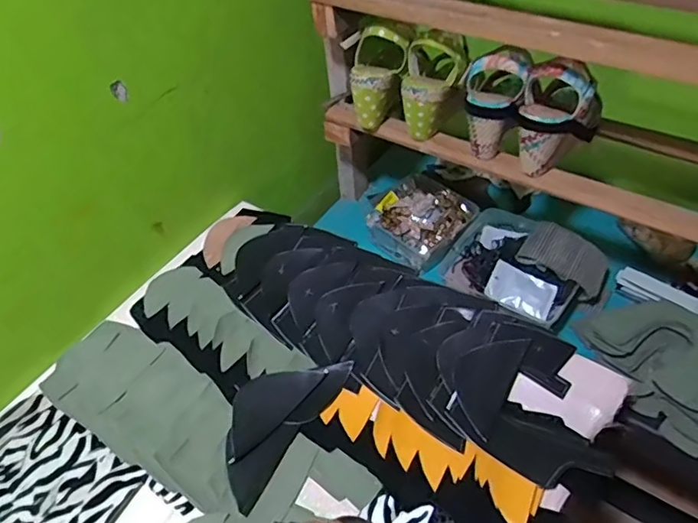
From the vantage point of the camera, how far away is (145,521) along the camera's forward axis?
1.909 ft

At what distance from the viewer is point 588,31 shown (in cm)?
59.8

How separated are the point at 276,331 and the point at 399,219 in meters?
0.338

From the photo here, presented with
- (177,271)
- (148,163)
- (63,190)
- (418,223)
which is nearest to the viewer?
(63,190)

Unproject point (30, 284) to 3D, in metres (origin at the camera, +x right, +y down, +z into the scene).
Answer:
(-0.381, 0.028, 0.656)

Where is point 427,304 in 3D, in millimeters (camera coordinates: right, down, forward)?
(102, 56, 714)

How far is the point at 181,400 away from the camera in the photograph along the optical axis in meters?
0.656

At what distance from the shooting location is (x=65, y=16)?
0.574m

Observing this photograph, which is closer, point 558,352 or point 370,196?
point 558,352

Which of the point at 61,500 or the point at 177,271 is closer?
the point at 61,500

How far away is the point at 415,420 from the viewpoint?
2.074ft

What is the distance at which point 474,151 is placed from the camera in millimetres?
771

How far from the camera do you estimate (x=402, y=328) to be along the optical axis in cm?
69.9

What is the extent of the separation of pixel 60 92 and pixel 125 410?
0.368 meters

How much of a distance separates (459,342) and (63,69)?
1.790 feet

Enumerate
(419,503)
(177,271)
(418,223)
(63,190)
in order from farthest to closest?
1. (418,223)
2. (177,271)
3. (63,190)
4. (419,503)

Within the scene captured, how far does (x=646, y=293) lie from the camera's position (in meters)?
0.869

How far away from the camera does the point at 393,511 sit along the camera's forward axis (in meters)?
0.574

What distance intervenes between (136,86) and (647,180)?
85.3cm

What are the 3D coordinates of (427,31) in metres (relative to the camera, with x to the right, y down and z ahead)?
(0.104, -0.304, 0.724)

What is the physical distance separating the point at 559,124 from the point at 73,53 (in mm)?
567

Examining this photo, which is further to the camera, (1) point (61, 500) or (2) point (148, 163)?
(2) point (148, 163)

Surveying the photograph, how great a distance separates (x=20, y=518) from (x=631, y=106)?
1.037 meters
